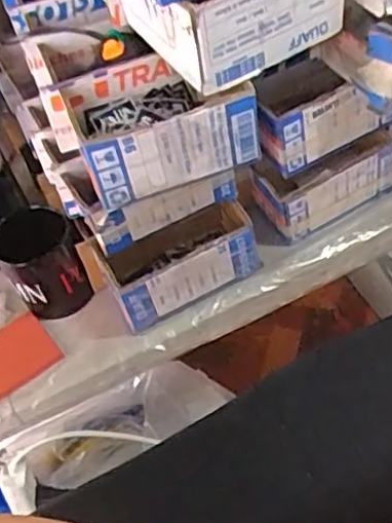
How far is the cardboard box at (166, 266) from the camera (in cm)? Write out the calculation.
Edge pixels: (110, 291), (253, 226)
Actual size ≈ 16.9 cm
Apparent size = √((253 − 110)² + (291 − 226)²) = 157 px
Focal length ≈ 660 px
Depth = focal length × actual size ÷ apparent size = 660 × 16.9 ÷ 157 = 71.0 cm
